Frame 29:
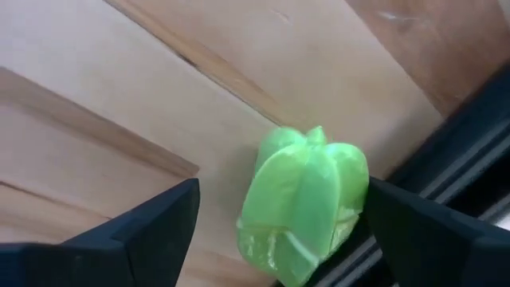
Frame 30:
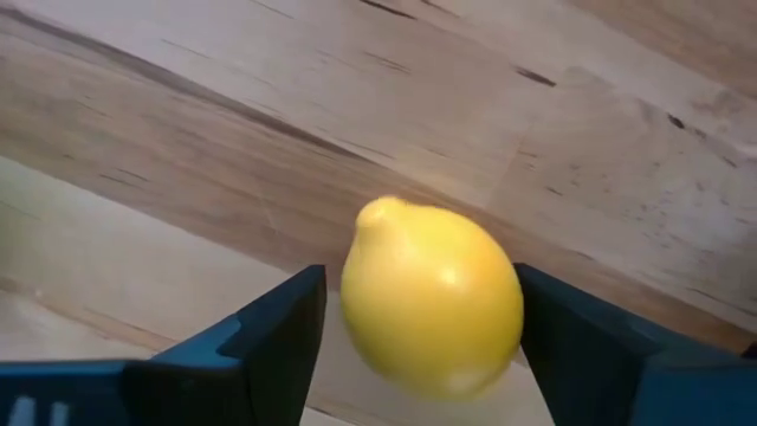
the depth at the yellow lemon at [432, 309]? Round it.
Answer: 8 cm
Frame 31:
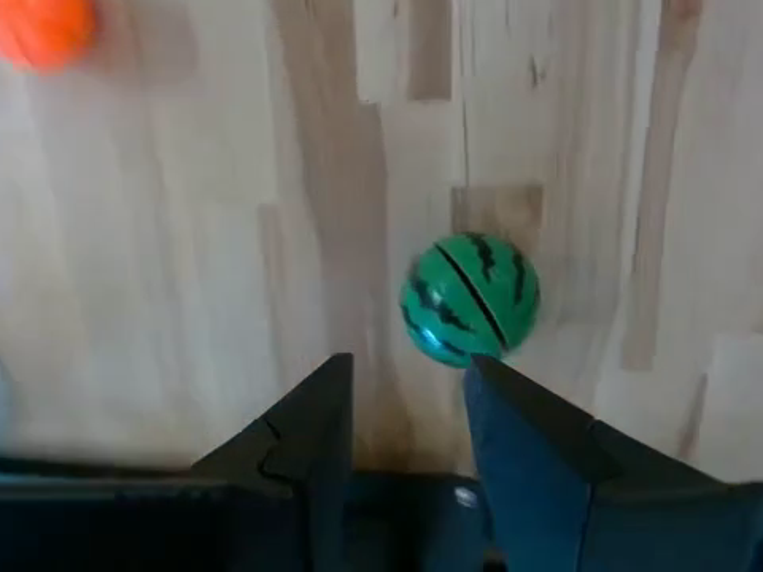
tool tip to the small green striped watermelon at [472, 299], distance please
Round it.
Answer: 11 cm
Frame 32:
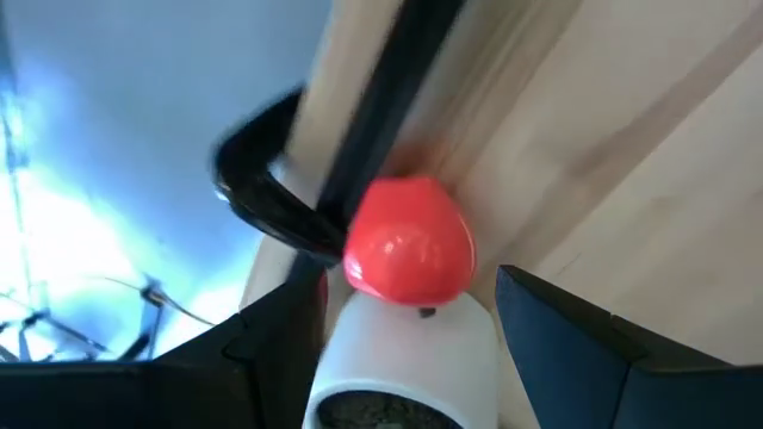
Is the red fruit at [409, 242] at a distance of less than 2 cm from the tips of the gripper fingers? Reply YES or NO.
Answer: NO
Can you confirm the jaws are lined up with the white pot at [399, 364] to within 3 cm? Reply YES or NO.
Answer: NO
